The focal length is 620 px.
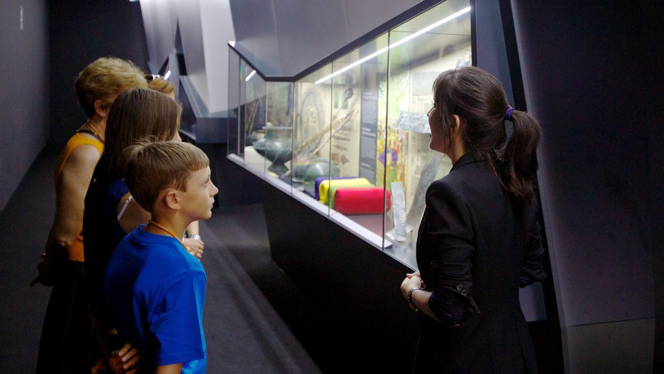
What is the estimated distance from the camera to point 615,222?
211 centimetres

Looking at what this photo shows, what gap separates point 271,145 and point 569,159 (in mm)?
3714

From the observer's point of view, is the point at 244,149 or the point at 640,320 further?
the point at 244,149

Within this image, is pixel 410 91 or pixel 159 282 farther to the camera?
pixel 410 91

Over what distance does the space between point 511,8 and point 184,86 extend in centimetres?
928

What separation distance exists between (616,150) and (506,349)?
37.6 inches

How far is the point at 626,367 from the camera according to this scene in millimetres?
2084

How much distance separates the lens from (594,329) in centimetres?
203

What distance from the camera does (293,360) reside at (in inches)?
133

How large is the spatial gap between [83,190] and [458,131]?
3.85 feet

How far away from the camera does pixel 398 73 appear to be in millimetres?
2799

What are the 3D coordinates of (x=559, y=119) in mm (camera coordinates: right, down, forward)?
(753, -222, 2064)

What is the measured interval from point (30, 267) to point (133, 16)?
633 inches

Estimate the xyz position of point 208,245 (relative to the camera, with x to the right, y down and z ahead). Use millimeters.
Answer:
(-1254, 589, 6328)

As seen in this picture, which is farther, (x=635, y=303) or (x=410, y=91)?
(x=410, y=91)

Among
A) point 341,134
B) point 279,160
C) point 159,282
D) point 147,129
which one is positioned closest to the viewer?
point 159,282

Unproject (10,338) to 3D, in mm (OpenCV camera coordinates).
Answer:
(-1902, 896, 3689)

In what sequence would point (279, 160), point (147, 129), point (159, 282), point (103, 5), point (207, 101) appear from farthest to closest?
point (103, 5)
point (207, 101)
point (279, 160)
point (147, 129)
point (159, 282)

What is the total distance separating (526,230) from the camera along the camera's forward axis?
160 cm

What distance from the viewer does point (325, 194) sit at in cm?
402

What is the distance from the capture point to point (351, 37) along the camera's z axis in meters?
5.78

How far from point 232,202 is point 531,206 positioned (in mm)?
7419

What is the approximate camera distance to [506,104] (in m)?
1.53
